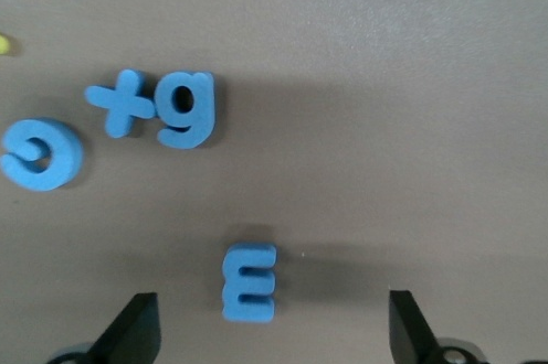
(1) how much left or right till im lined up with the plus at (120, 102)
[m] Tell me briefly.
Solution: 0.065 m to the left, roughly.
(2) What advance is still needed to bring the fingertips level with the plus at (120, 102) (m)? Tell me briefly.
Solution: Around 0.025 m forward.
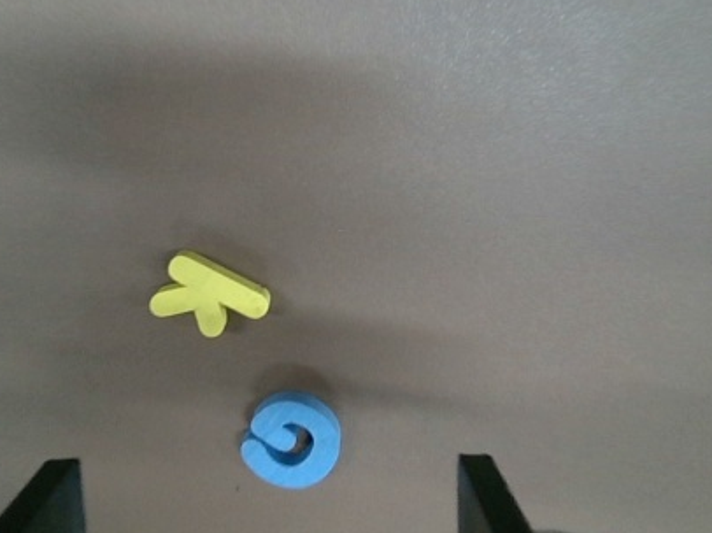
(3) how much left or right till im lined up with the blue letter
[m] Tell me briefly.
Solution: 0.003 m to the right, roughly.
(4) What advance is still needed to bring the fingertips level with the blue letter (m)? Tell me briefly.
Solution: Around 0.057 m forward.
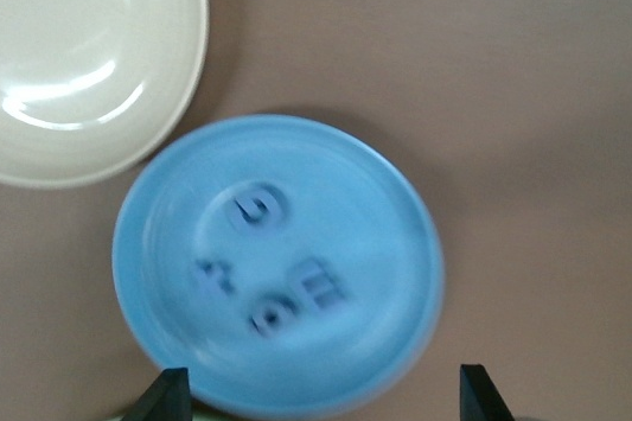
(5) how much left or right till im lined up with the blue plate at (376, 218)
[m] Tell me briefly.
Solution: 0.026 m to the right, roughly.
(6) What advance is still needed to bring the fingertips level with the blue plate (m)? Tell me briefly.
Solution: Around 0.132 m forward.
